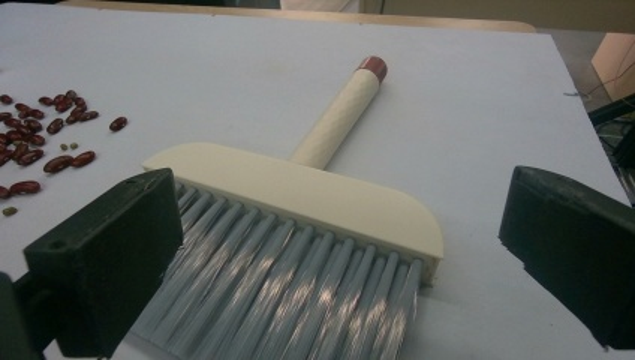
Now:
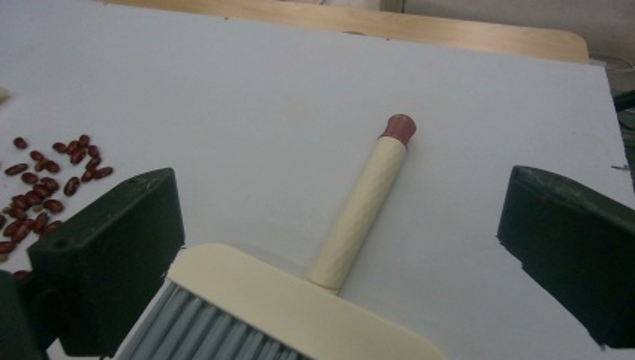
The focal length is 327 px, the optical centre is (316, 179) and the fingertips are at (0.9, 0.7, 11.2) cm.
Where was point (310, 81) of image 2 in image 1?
[291, 50]
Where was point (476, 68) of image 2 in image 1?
[441, 38]
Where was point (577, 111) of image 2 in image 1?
[530, 62]
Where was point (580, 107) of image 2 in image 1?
[532, 59]
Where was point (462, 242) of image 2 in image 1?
[434, 147]
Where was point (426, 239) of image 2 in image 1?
[400, 145]
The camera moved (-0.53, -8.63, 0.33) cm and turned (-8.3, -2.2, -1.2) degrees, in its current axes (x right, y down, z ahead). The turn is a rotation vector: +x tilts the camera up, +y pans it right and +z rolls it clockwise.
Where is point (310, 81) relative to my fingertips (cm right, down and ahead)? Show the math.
Same point in image 1: (291, 50)
Lens distortion: small
Without the rotation = (291, 50) rotated by (8.3, 2.2, 1.2) degrees = (306, -9)
Parallax in y = -9 - 81 = -90 px
Pixels from centre = -9 - 179 = -188 px
Depth = (focal length * move down - pixels from centre * move ahead) / parallax = (327 * (-8.63) - (-188) * 0.33) / (-90) = (-2822.01 - (-62.04)) / (-90) = -2759.97 / (-90) = 30.7 cm
Right of the camera = (x - centre x) * depth / focal length = (310 - 316) * 30.7 / 327 = -0.6 cm
Down from the camera = (y - centre y) * depth / focal length = (81 - 179) * 30.7 / 327 = -9.2 cm
Offset = (right, down, depth) - fingertips = (-0.6, -9.2, 30.7) - (0.9, 0.7, 11.2) = (-1.5, -9.9, 19.5) cm
If I closed now, would that point be between the fingertips? no
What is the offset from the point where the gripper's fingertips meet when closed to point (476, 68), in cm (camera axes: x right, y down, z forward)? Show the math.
Same point in image 1: (441, 38)
Lens distortion: small
Without the rotation = (441, 38) rotated by (8.3, 2.2, 1.2) degrees = (470, -22)
Parallax in y = -22 - 68 = -90 px
Pixels from centre = -22 - 179 = -201 px
Depth = (focal length * move down - pixels from centre * move ahead) / parallax = (327 * (-8.63) - (-201) * 0.33) / (-90) = (-2822.01 - (-66.33)) / (-90) = -2755.68 / (-90) = 30.6 cm
Right of the camera ~ 15.1 cm
Down from the camera ~ -10.5 cm
Offset = (right, down, depth) - fingertips = (15.1, -10.5, 30.6) - (0.9, 0.7, 11.2) = (14.2, -11.2, 19.4) cm
If I closed now, would that point be between the fingertips? no
